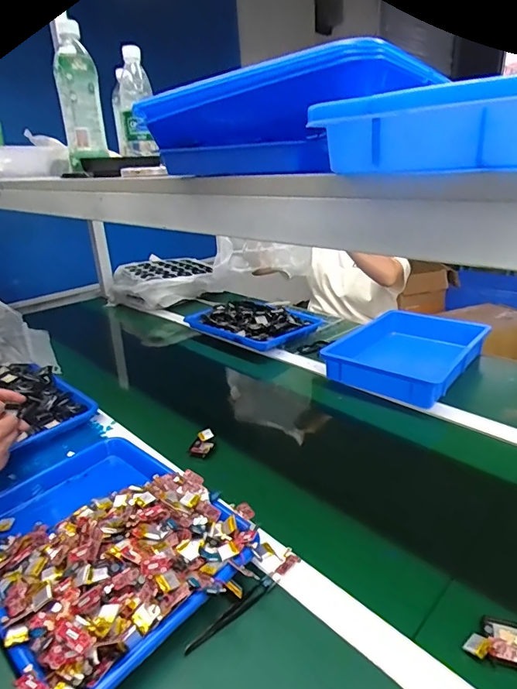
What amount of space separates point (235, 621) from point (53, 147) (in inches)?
41.42

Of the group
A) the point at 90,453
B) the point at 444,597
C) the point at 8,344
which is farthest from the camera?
the point at 8,344

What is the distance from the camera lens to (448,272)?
252.3 centimetres

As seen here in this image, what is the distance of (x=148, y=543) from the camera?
1.536 ft

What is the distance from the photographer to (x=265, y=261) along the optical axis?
1.24 metres

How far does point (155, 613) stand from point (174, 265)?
45.68 inches

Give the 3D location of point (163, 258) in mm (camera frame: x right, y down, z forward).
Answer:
(-333, -303, 1543)

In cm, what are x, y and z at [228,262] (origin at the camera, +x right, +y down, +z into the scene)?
(-8.4, -23.3, 123.9)

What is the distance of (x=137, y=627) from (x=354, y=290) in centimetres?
109.6

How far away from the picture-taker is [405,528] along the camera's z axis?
1.16 m

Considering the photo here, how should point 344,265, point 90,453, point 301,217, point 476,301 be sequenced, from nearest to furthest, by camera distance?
point 301,217 < point 90,453 < point 344,265 < point 476,301

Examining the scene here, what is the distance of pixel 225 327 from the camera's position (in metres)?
1.12

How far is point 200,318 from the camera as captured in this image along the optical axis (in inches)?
46.63

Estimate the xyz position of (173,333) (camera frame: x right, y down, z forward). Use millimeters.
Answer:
(-261, -35, 1349)

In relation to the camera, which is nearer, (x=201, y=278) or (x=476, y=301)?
(x=201, y=278)

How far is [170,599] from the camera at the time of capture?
422mm

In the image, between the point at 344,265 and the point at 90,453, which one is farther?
the point at 344,265

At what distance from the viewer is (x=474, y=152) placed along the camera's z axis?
248 millimetres

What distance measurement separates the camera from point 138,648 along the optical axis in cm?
39.5

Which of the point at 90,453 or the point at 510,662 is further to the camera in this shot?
the point at 90,453

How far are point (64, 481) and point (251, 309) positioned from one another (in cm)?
69.3

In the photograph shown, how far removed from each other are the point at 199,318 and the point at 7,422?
26.01 inches

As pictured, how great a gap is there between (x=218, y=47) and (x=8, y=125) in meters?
0.63
